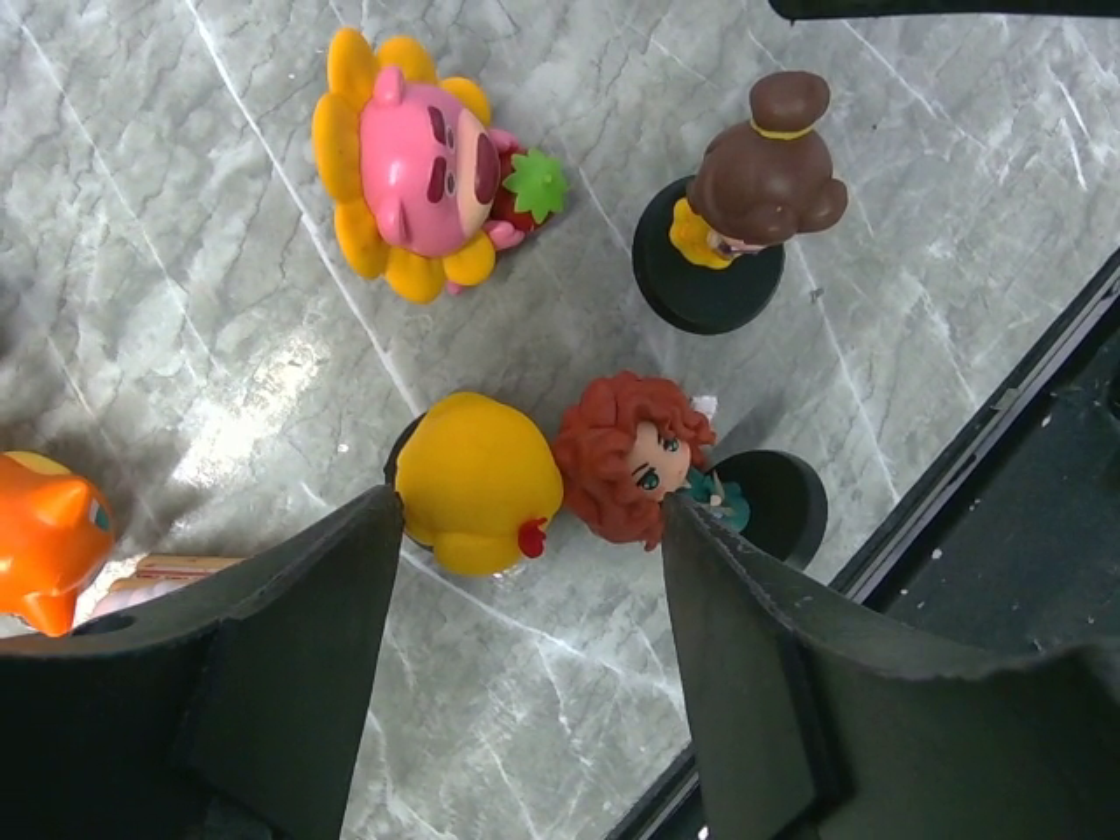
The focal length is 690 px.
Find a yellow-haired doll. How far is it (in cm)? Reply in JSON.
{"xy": [473, 482], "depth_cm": 14.3}
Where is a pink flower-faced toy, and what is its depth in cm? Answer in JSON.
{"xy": [417, 167], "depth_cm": 13.9}
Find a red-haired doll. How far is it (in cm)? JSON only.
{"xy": [634, 459], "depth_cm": 17.3}
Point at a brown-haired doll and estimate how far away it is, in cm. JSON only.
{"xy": [753, 193], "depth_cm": 15.1}
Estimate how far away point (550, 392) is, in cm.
20.4
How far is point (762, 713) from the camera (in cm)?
7.7
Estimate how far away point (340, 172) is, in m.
0.135
